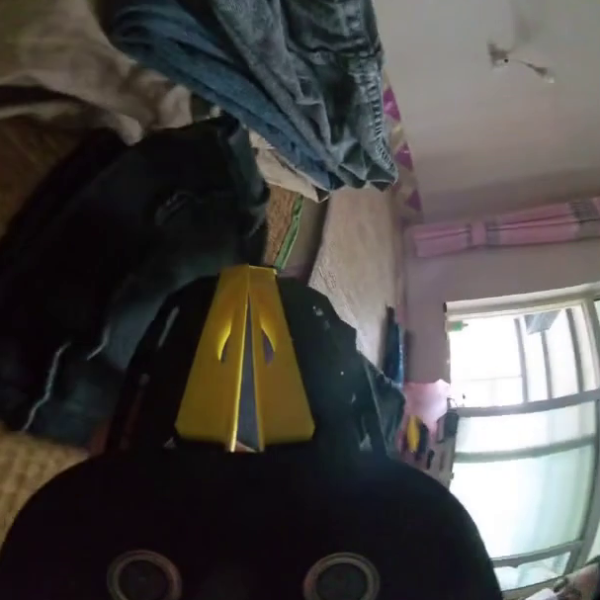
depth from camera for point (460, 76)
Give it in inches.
44.2 inches or so.
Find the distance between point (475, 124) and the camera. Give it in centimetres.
Somewhere near 134.5 centimetres.
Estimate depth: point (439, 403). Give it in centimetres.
Maybe 130.8 centimetres.
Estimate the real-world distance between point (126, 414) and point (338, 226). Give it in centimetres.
Around 51.6 centimetres, point to point.
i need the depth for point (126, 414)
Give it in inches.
Roughly 2.4 inches from the viewpoint.
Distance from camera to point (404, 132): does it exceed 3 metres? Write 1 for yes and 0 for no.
0
